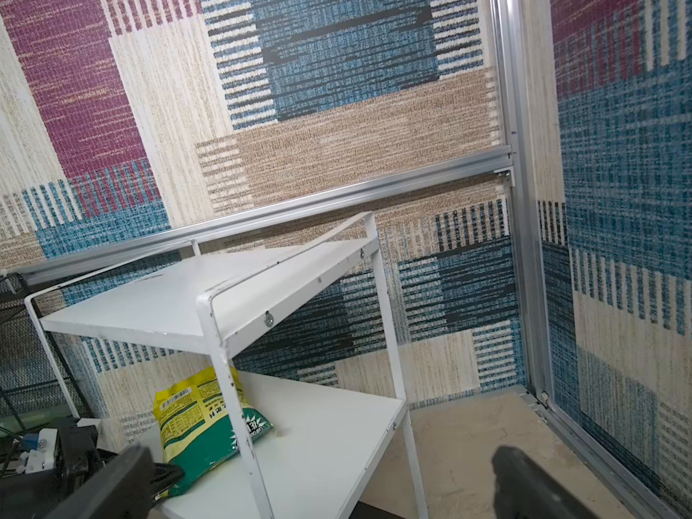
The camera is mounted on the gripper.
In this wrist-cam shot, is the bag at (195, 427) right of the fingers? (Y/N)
N
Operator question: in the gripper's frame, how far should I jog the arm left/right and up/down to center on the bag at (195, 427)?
142 mm left, then 237 mm down
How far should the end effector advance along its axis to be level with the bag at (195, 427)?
around 216 mm
